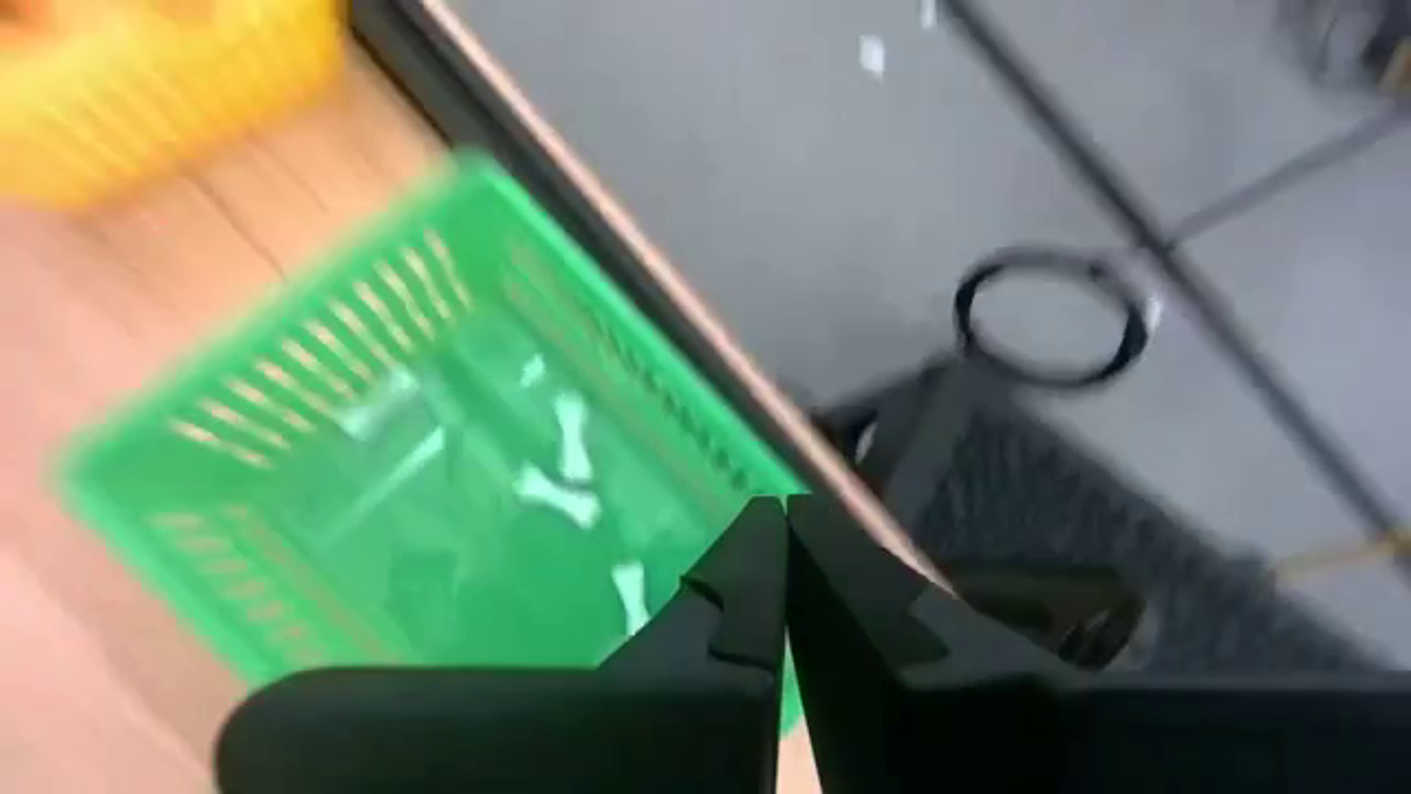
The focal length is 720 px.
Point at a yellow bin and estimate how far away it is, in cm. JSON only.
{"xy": [139, 78], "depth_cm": 17.0}
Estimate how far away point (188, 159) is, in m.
0.210
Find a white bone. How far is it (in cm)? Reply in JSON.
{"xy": [576, 503], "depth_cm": 22.2}
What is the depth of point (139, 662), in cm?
19.6
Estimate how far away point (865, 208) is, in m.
1.185
